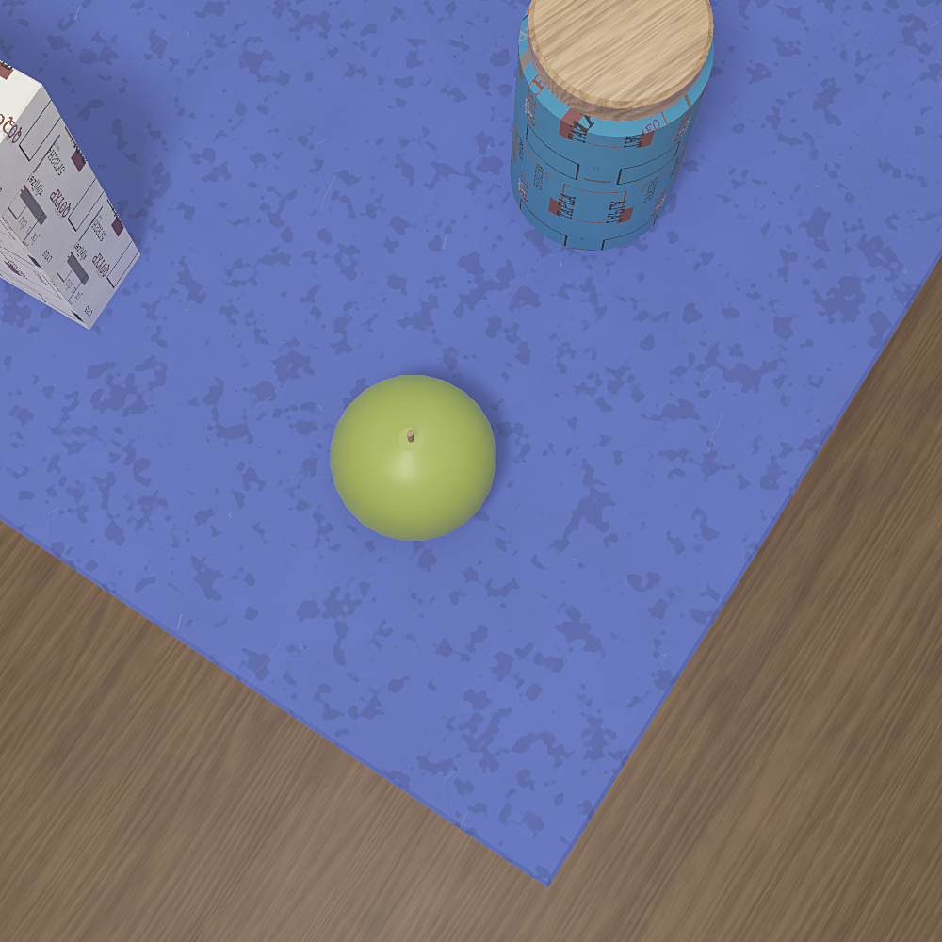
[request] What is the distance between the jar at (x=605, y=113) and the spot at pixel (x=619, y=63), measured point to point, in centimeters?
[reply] 1.9 cm
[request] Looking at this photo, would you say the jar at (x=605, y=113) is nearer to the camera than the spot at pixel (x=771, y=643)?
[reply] yes
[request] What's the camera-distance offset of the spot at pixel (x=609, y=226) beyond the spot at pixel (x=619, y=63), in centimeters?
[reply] 10.6 cm
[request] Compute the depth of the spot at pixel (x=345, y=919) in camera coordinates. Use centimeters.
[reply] 151.3 cm
